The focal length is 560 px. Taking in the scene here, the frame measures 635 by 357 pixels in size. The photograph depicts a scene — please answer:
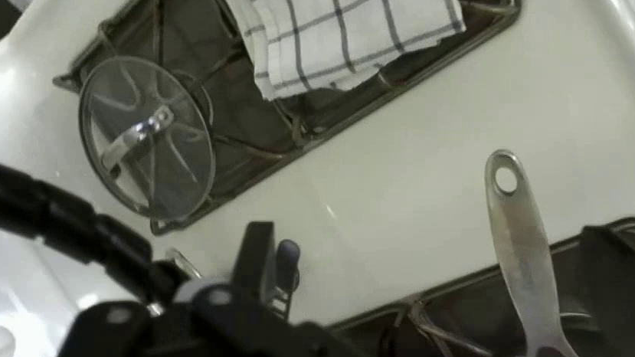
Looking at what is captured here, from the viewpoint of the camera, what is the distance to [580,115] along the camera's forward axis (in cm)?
41.2

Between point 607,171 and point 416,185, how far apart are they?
0.484ft

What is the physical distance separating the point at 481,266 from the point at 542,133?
0.128m

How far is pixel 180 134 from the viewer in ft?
1.775

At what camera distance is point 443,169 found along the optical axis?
47.2cm

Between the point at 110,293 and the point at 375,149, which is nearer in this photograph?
the point at 375,149

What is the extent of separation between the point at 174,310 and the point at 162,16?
0.459m

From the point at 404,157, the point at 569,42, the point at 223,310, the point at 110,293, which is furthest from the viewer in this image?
the point at 110,293

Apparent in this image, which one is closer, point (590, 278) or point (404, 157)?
point (590, 278)

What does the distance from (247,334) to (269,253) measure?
39mm

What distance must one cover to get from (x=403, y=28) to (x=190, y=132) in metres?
0.252

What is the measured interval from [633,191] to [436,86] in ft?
0.541

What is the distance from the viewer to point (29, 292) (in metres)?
0.543

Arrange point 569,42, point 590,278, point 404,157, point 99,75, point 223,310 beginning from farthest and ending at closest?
point 99,75 > point 404,157 > point 569,42 > point 590,278 > point 223,310

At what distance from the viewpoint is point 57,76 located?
60.1cm

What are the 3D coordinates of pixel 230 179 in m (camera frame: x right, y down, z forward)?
(-0.085, 0.001, 0.553)

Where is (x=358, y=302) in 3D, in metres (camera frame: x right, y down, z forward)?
(0.040, 0.122, 0.554)

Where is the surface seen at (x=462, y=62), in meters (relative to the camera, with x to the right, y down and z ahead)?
(0.112, -0.090, 0.437)

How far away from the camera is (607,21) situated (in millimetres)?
388

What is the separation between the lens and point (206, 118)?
527 millimetres

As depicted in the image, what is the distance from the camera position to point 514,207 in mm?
304

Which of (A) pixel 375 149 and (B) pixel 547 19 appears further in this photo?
(A) pixel 375 149

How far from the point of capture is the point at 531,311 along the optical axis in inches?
12.82
